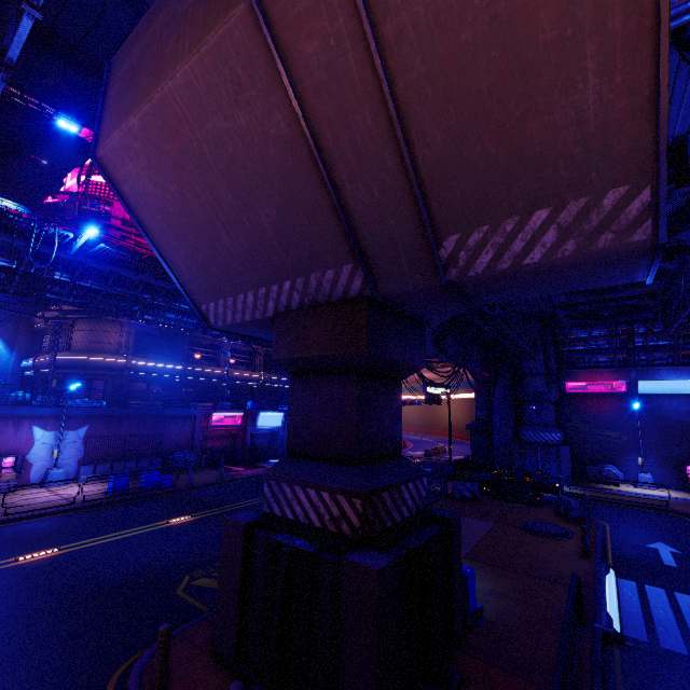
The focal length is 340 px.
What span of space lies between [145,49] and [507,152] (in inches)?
306

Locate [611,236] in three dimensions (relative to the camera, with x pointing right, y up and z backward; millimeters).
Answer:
(3601, 1462, -4656)

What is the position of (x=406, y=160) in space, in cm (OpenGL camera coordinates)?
(93, 276, -515)

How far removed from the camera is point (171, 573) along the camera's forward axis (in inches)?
435

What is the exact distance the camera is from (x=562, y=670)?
17.7 ft

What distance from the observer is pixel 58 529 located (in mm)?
14383

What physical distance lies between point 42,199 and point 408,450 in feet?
145

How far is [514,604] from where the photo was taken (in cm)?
948

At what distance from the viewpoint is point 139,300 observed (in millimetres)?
20984

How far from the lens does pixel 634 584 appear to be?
440 inches

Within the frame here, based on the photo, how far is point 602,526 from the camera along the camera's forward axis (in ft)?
55.4

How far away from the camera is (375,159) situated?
5.40 meters

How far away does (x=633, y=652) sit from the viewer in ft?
26.1

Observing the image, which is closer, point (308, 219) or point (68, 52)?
point (308, 219)

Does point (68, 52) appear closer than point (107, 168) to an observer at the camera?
No

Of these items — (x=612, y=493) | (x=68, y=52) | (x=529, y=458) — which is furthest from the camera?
(x=529, y=458)

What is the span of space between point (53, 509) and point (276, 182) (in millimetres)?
19364

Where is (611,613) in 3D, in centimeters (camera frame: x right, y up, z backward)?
(715, -721, -925)

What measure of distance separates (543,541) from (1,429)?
2845 cm

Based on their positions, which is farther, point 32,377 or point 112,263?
point 32,377

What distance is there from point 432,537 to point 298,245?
6720 mm

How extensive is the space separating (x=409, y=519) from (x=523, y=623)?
4.40 meters

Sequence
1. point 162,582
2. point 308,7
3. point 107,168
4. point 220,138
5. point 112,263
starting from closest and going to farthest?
1. point 308,7
2. point 220,138
3. point 107,168
4. point 162,582
5. point 112,263
